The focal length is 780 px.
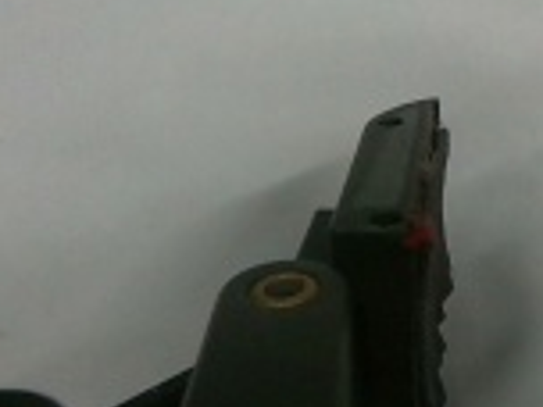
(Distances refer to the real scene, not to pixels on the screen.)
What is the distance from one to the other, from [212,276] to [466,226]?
0.04 m

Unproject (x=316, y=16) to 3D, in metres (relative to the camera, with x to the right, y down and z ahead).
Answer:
(0.009, -0.036, 0.147)

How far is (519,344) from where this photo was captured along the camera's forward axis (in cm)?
12.4

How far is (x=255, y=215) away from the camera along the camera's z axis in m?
0.14

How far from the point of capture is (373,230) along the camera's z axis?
0.246ft

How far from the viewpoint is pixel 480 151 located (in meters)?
0.14

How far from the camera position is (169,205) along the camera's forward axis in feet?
0.46

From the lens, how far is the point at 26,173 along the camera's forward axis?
144mm

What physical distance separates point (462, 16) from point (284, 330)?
0.312 ft

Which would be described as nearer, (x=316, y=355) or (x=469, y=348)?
(x=316, y=355)

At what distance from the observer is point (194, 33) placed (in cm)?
14.9

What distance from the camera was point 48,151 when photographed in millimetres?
145

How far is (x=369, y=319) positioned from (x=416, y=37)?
0.08m

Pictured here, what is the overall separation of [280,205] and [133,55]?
0.130ft

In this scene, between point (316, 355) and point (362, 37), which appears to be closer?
point (316, 355)

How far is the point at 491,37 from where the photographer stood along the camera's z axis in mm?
142

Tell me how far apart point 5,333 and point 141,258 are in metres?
0.02

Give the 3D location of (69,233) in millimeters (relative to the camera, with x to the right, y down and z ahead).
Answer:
(-32, 5, 139)

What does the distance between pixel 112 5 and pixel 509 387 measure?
0.326 ft

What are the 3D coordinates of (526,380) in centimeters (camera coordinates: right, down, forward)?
(4.1, 2.9, 12.2)
